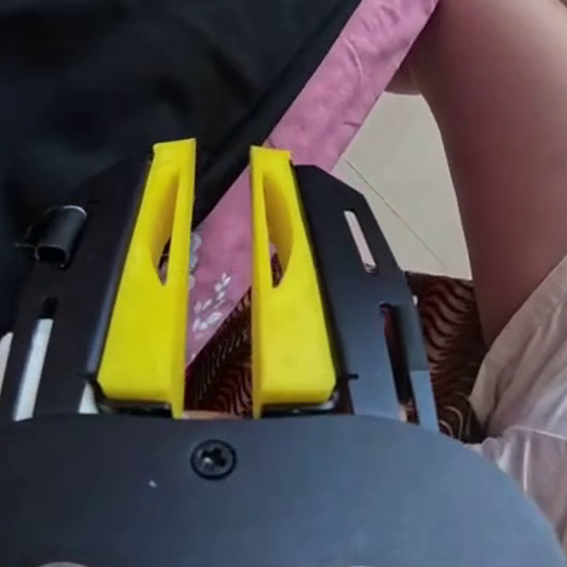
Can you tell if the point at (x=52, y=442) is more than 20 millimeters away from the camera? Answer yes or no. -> Yes.
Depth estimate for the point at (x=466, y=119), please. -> 311 millimeters.
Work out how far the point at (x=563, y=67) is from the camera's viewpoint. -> 250 millimeters.
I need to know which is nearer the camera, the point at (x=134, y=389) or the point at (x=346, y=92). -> The point at (x=134, y=389).
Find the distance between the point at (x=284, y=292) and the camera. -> 84 millimeters.
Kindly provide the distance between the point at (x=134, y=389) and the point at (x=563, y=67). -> 357 millimeters.
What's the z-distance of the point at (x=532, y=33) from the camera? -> 256 millimeters.
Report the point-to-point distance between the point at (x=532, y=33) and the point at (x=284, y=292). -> 333 millimeters.
